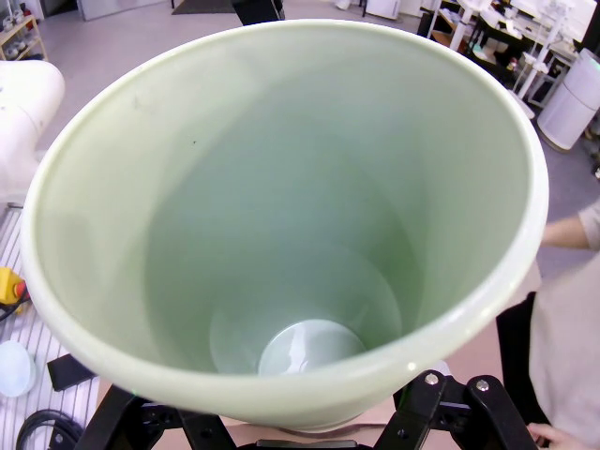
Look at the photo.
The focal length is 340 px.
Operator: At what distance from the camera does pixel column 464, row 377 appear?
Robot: approx. 426 millimeters
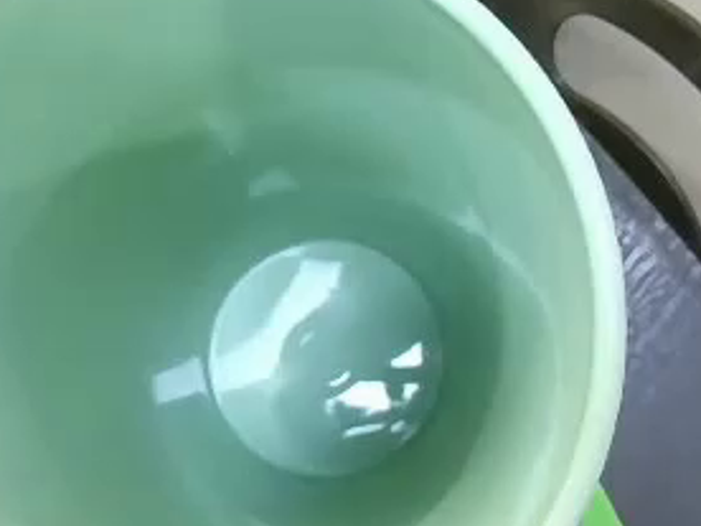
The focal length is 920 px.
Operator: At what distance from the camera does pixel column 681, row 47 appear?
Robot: approx. 259 millimeters
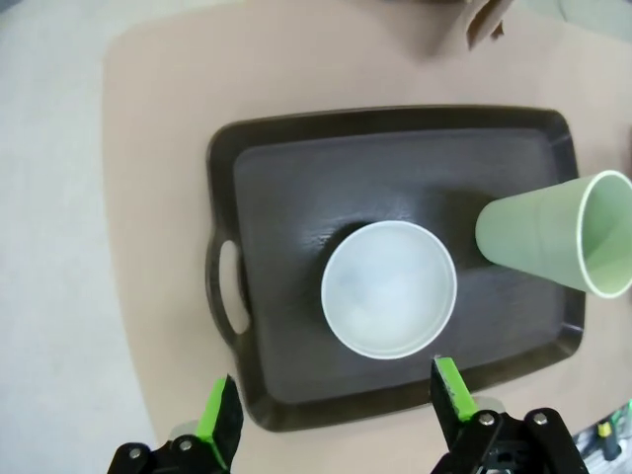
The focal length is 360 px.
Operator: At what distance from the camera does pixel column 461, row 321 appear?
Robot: approx. 367 millimeters
